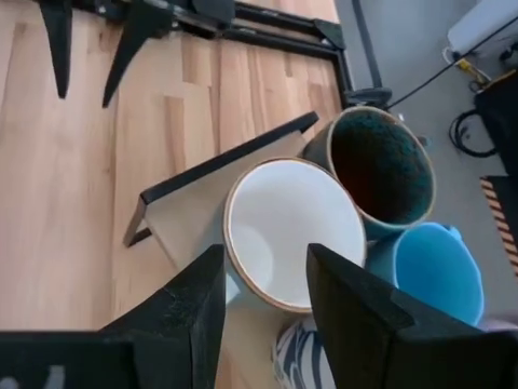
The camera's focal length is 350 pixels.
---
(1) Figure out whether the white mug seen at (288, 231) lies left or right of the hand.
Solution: Right.
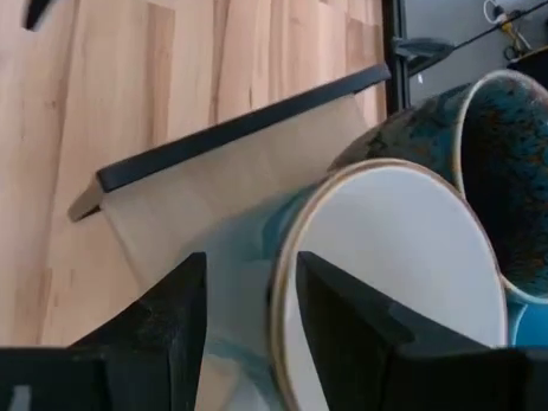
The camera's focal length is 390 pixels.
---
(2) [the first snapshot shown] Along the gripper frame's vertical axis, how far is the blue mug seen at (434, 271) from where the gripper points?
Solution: Down: 10.9 centimetres.
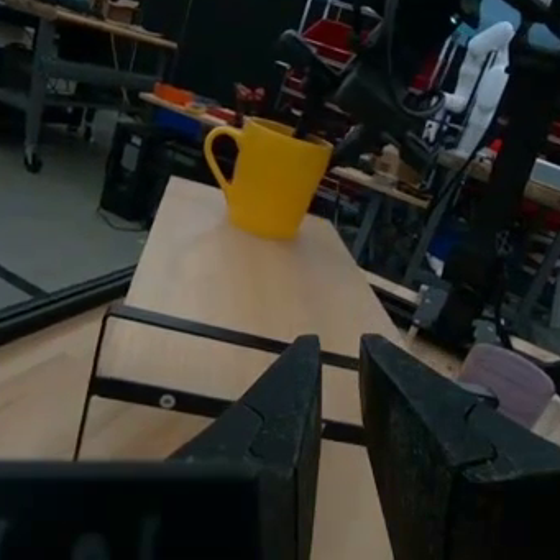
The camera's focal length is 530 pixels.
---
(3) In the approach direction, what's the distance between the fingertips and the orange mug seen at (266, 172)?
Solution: Around 39.5 centimetres.
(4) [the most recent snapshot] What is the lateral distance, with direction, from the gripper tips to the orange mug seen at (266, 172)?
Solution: Left: 4.0 centimetres.
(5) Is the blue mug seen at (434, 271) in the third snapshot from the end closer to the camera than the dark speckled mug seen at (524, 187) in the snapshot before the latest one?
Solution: No.
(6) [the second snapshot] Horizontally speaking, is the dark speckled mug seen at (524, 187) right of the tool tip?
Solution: Yes.
